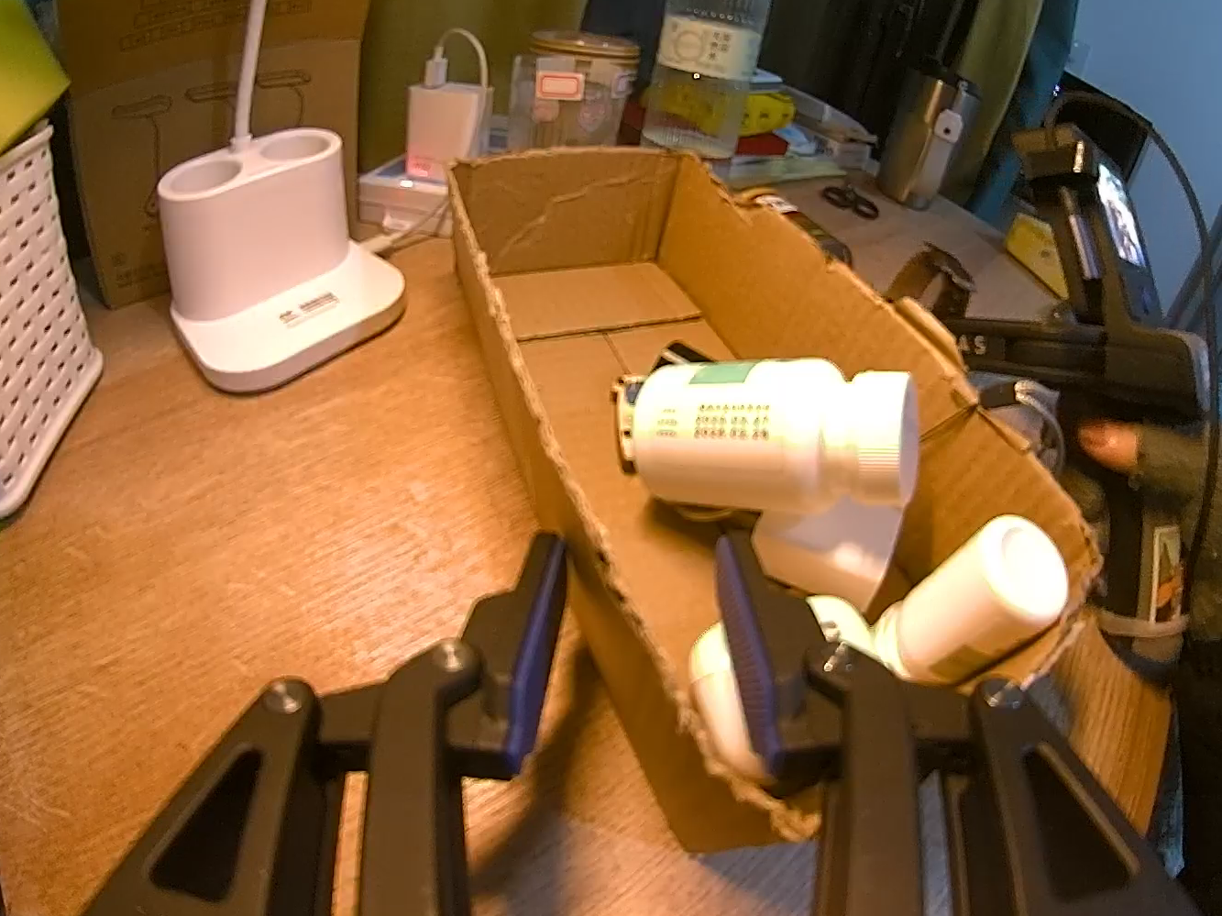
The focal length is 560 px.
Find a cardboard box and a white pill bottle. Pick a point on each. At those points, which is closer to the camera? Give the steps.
Cardboard box: pixel (590, 259), depth: about 28.5 cm
White pill bottle: pixel (799, 437), depth: about 13.4 cm
Depths: 13.4 < 28.5
Answer: white pill bottle
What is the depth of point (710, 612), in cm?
16.2
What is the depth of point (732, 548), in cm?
11.4
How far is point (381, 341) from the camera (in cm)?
22.3
